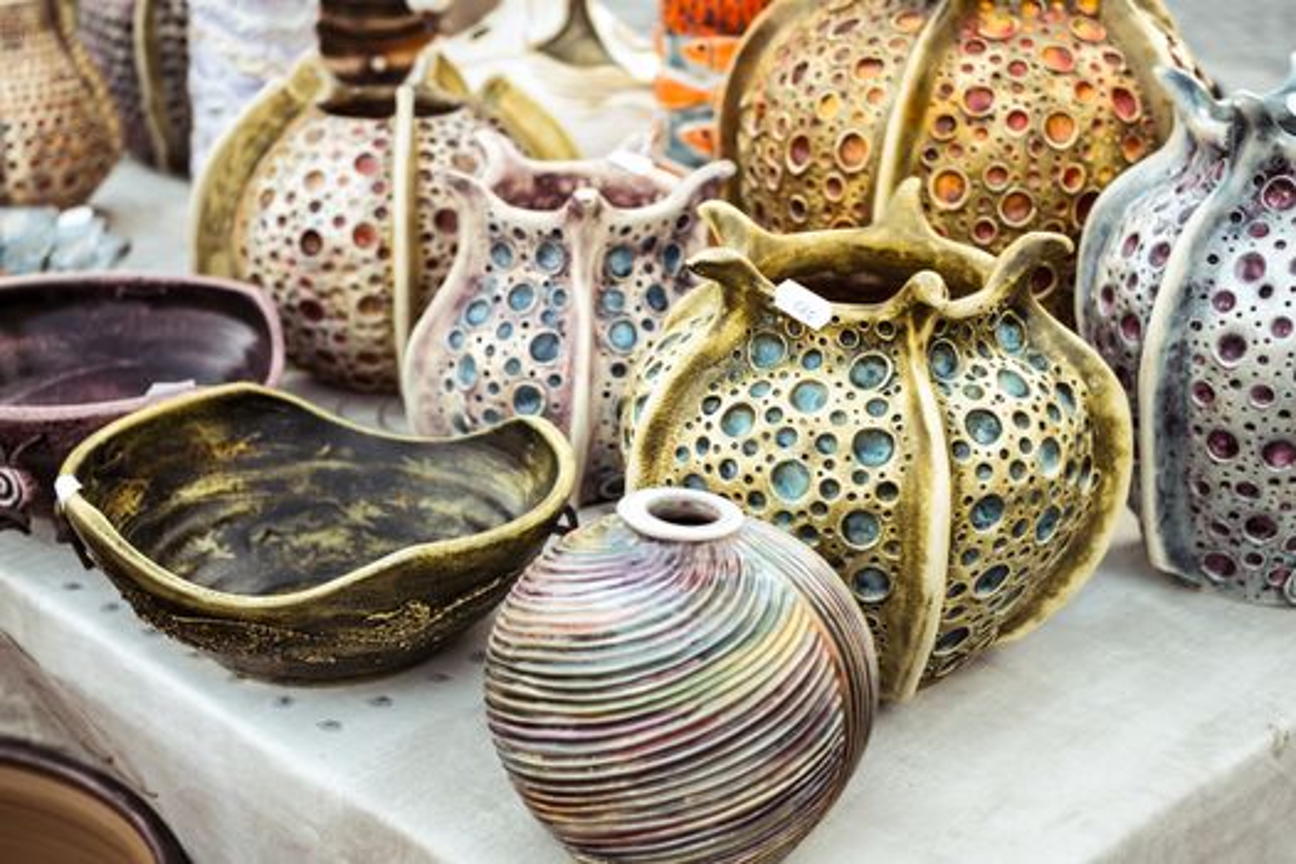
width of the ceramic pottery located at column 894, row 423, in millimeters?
Close to 197 mm.
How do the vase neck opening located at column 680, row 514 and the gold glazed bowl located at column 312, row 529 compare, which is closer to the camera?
That's the vase neck opening.
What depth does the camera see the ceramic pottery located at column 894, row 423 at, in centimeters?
The ceramic pottery located at column 894, row 423 sits about 112.5 cm away.
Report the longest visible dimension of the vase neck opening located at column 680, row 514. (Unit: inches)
close to 1.8 in
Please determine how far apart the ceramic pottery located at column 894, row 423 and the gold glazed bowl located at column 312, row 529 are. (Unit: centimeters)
Close to 31.7 cm.
